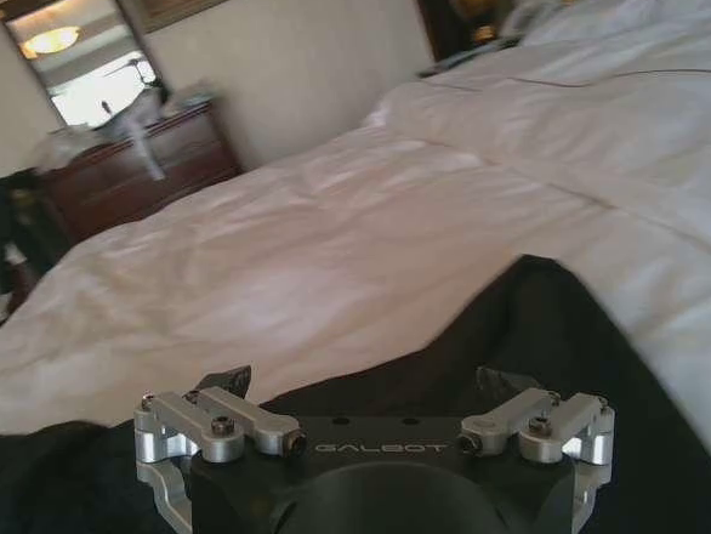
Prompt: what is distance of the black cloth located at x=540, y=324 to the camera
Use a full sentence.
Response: The depth of the black cloth located at x=540, y=324 is 31cm.

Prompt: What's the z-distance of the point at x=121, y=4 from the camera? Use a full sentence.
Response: The point at x=121, y=4 lies at roughly 294cm from the camera.

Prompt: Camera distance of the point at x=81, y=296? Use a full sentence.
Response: From where the picture was taken, the point at x=81, y=296 is about 100cm away.

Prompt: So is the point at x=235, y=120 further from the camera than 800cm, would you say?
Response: No.

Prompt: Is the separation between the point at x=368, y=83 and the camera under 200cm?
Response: No.

